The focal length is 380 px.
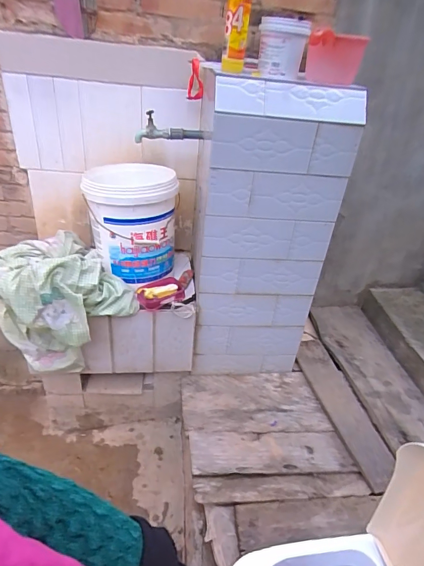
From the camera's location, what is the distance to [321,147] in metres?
1.04

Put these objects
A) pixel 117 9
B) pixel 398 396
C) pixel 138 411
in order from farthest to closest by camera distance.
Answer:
pixel 138 411 → pixel 398 396 → pixel 117 9

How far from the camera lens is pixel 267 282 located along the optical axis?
126.3cm

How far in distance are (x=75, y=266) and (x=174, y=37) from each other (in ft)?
2.68

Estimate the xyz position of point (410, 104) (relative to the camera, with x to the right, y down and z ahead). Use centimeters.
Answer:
(79.2, -71.2, 151.3)

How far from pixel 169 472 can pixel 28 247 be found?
94.3cm

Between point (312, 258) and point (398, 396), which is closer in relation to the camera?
point (312, 258)

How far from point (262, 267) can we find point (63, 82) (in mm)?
876

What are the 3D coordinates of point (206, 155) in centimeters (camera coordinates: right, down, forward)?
(-2.0, -43.9, 130.3)

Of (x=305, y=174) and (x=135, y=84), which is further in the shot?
(x=135, y=84)

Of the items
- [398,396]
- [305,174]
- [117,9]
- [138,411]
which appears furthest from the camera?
[138,411]

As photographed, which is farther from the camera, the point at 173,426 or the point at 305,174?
the point at 173,426

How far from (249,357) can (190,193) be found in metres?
0.69

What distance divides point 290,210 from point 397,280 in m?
1.05

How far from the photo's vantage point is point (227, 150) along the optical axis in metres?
1.01

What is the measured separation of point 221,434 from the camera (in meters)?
1.23

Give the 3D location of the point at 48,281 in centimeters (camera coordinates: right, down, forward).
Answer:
(-46.4, -0.4, 107.4)

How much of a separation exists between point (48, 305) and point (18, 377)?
0.82 metres

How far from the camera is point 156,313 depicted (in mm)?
1242

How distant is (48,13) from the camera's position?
43.10 inches

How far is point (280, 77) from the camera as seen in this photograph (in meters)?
1.04

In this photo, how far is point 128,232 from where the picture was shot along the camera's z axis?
1.17m

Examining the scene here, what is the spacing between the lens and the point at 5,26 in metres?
1.13
